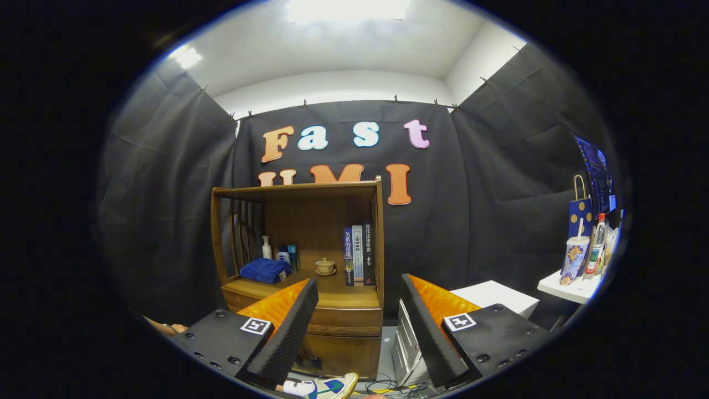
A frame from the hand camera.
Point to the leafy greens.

Leafy greens not found

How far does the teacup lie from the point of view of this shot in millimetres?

724 mm

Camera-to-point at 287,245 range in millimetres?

836 mm

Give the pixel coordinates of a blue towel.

265,270

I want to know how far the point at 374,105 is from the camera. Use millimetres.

1244 mm

